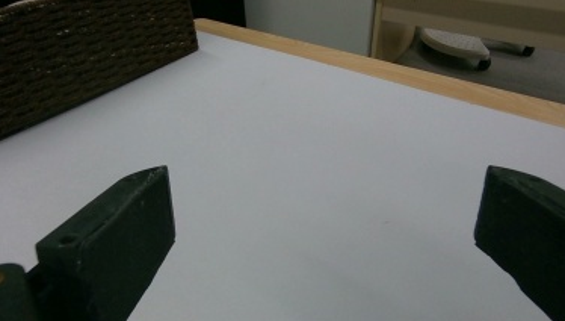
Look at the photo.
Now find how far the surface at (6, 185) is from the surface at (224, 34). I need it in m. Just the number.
0.431
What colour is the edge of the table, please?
Light wood brown
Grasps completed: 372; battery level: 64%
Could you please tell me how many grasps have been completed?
372 grasps have been completed.
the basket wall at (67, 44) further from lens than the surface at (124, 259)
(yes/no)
Yes.
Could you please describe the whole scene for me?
A robot gripper's two dark fingers reach in from the left and right over a white tabletop with a light wooden edge. A dark brown woven basket or similar container sits at the upper left. Beyond the table there is a grey floor and part of what looks like a chair base with casters.
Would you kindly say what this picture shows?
It shows a mostly empty white tabletop seen between two dark gripper fingers, with a brown woven object at the upper left.
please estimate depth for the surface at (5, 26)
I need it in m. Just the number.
0.347
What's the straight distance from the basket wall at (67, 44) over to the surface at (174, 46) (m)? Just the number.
0.148
